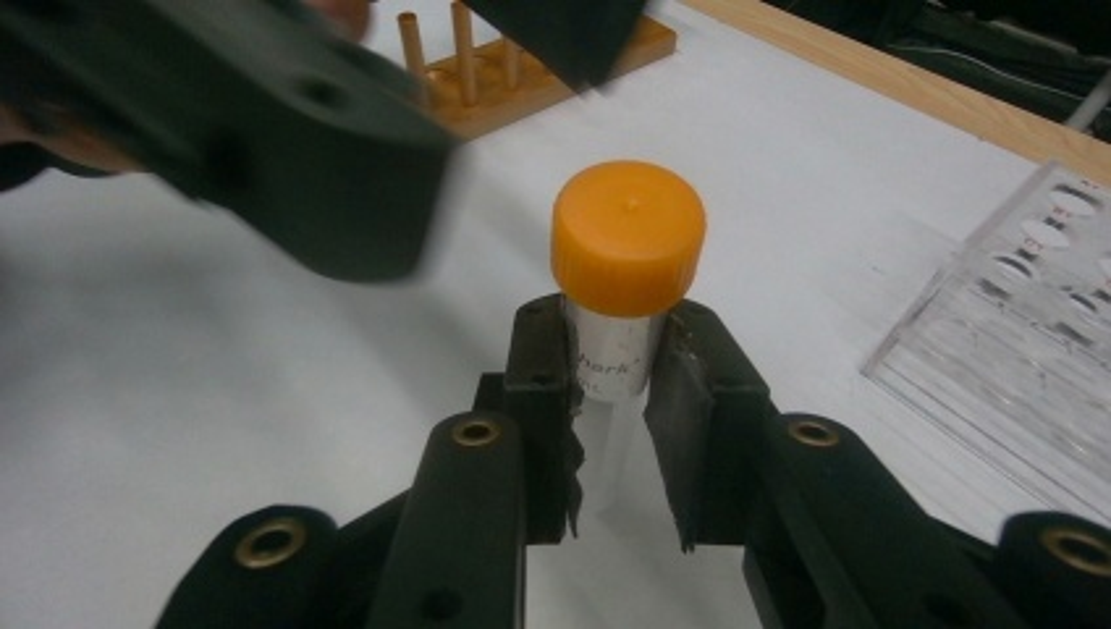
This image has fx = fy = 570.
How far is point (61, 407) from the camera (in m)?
0.224
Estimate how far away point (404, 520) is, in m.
0.055
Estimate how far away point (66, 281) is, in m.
0.266
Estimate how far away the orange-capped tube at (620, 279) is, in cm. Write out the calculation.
Actual span ≈ 1.6 cm
Edge pixels: (555, 276), (691, 284)
Apparent span = √((691 - 555)² + (284 - 276)²) = 136 px
Distance from the camera = focal length × actual span / apparent span = 570 × 1.6 / 136 = 6.7 cm
